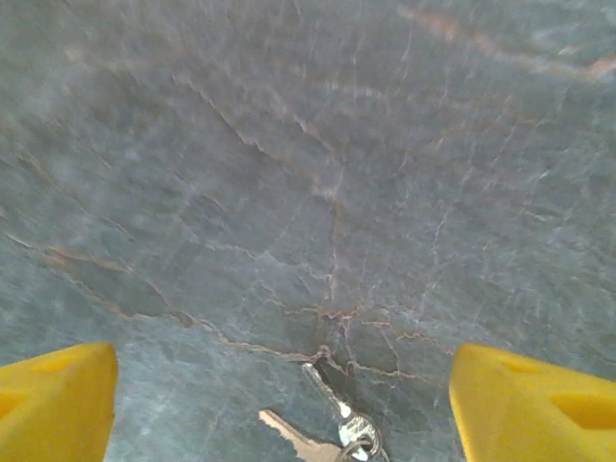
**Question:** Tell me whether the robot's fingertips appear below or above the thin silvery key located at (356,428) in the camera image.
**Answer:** Above.

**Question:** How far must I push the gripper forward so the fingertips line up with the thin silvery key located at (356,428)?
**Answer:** Approx. 4.3 cm.

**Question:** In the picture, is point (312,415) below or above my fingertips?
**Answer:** Below.

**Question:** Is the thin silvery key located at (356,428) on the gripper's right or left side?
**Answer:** Right.

